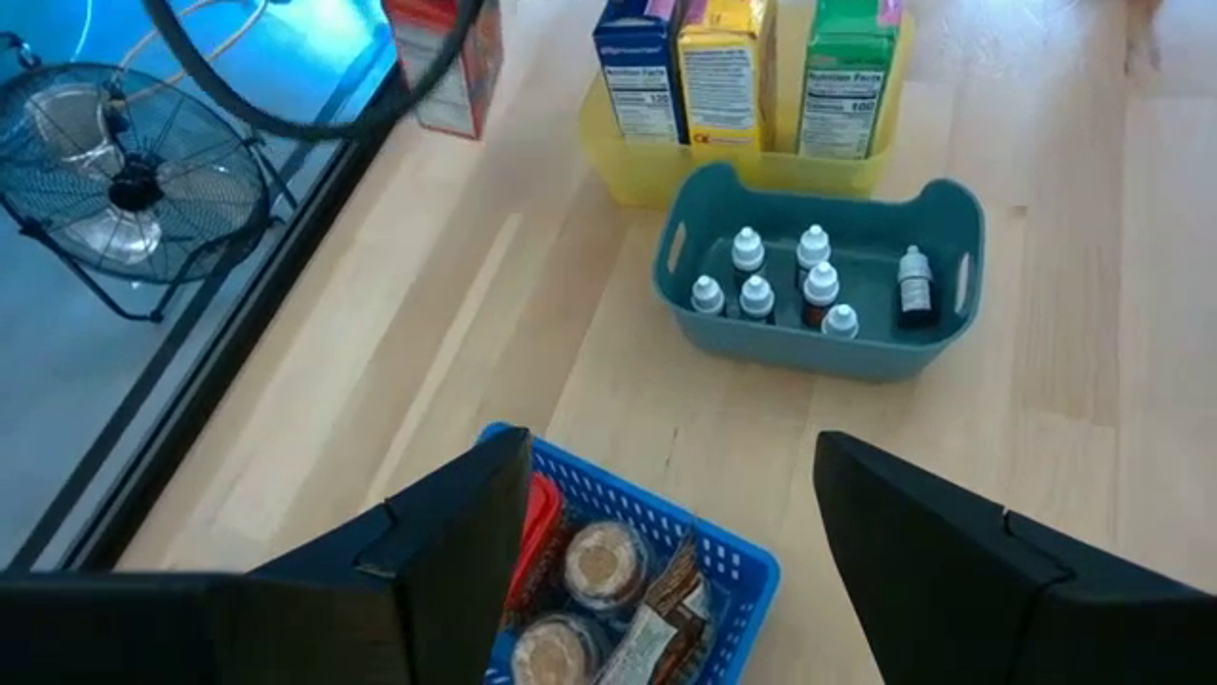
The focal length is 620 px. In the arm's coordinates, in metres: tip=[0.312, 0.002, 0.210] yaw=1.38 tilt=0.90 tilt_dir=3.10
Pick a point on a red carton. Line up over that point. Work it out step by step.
Red carton: pixel (476, 73)
Where the gripper would land: (716, 608)
Gap right in the image ≈ -0.112 m
Gap up in the image ≈ 0.281 m
Image right, in the arm's axes = (cos(yaw), sin(yaw)) = (cos(1.38), sin(1.38)) = (0.190, 0.982)
Image up, in the arm's axes = (-sin(yaw), cos(yaw)) = (-0.982, 0.190)
Move = gap right * image right + gap up * image up = -0.112 * (0.190, 0.982) + 0.281 * (-0.982, 0.190) = (-0.297, -0.057) m
New position = tip + move = (0.312, 0.002) + (-0.297, -0.057) = (0.015, -0.055) m
Distance to move = sqrt((-0.297)^2 + (-0.057)^2) = 0.302 m
Lined up already (within 0.02 m)? 0.302 >= 0.02, so no
